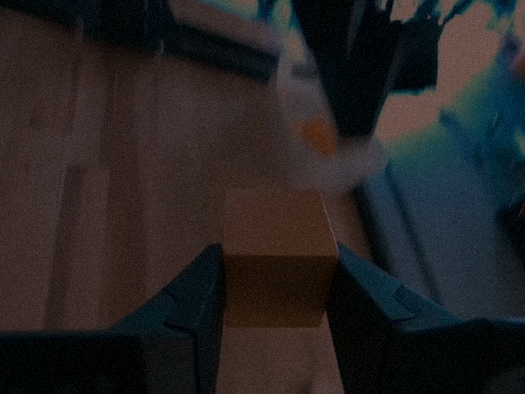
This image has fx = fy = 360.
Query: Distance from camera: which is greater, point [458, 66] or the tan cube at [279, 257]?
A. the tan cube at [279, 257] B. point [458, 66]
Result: B
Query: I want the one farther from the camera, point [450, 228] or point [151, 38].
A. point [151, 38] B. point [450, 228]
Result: B
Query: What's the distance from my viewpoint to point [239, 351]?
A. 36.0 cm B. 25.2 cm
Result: A
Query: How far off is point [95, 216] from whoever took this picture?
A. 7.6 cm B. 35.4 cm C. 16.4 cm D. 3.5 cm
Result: B
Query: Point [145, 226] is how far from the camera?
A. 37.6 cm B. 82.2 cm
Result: A
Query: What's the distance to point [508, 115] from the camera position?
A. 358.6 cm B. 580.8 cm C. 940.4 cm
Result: A
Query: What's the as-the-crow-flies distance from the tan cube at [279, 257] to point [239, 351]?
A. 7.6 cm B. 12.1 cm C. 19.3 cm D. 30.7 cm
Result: D
